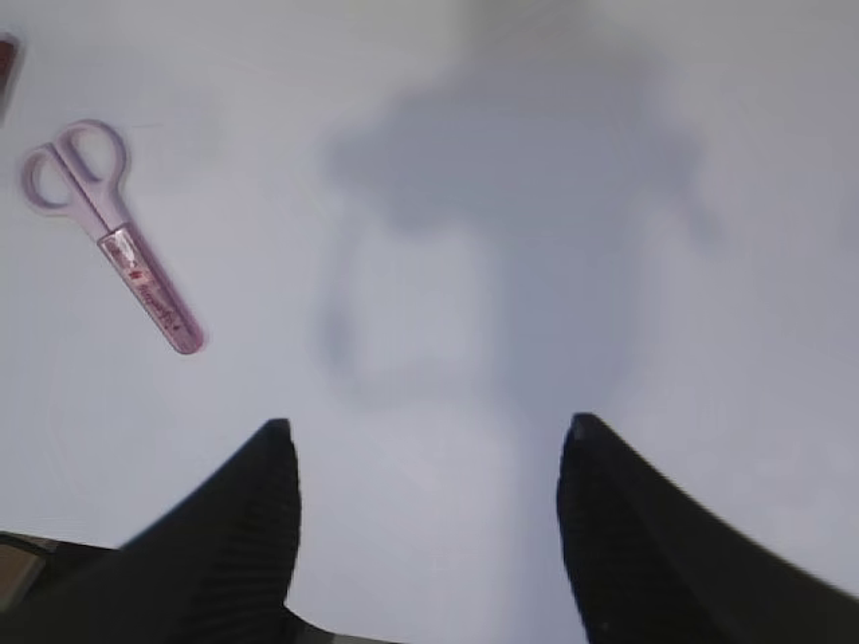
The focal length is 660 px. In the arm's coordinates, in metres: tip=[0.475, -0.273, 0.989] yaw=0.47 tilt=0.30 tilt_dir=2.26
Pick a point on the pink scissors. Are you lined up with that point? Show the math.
Pink scissors: pixel (94, 204)
Spot straight below the gripper: (445, 294)
Error right in the picture ≈ -0.169 m
Error up in the picture ≈ 0.043 m
Picture right, in the arm's axes = (cos(yaw), sin(yaw)) = (cos(0.47), sin(0.47)) = (0.892, 0.453)
Picture up, in the arm's axes = (-sin(yaw), cos(yaw)) = (-0.453, 0.892)
Move = error right · picture right + error up · picture up = -0.169 · (0.892, 0.453) + 0.043 · (-0.453, 0.892) = (-0.170, -0.038) m
Goal = tip + move = (0.475, -0.273) + (-0.170, -0.038) = (0.305, -0.311) m
Length of the move = √((-0.170)² + (-0.038)²) = 0.174 m
Lined up (within 0.02 m)? 0.174 ≥ 0.02, so no
